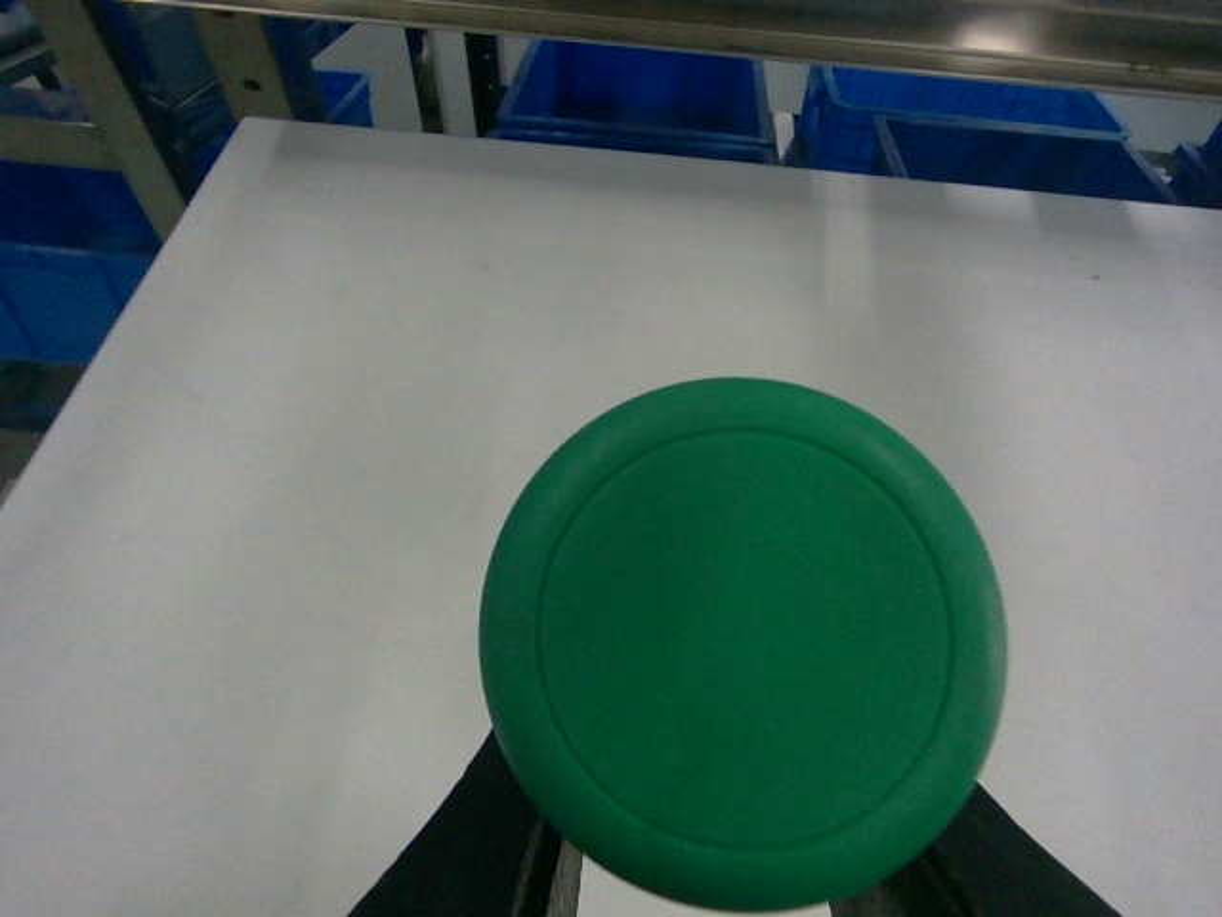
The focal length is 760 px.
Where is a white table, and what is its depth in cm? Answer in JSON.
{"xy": [285, 476], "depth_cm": 31.4}
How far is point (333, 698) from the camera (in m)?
0.264
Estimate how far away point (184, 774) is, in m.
0.248
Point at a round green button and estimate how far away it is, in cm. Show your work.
Pixel: (739, 640)
Endpoints: (480, 644), (1005, 644)
Size in the image = 1005 − 480 = 525 px
Physical size ≈ 4.3 cm
Depth = focal length × physical size ÷ size in the image = 760 × 4.3 ÷ 525 = 6.2 cm
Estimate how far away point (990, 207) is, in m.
0.441
